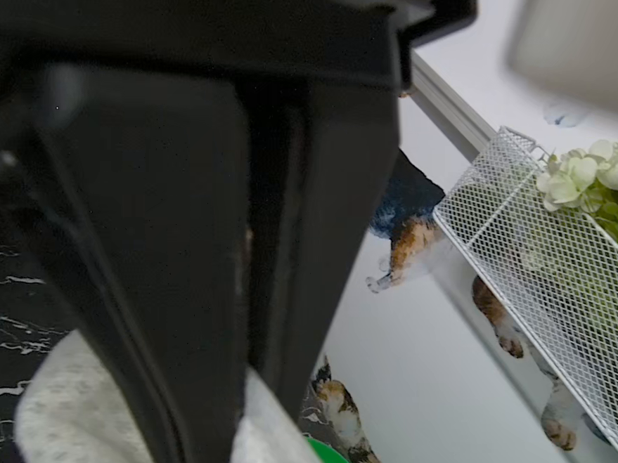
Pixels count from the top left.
The camera sees the spot at (422,196) at a depth of 673 millimetres.
The spot at (532,223) lies at roughly 423 millimetres from the camera.
The estimated depth of the spot at (550,234) from the camera is 407 millimetres.
Between the spot at (518,398) and the spot at (339,376), the more distant from the lens is the spot at (339,376).
The camera sees the spot at (486,297) at a depth of 574 millimetres.
The image puts the spot at (439,395) at a depth of 592 millimetres.
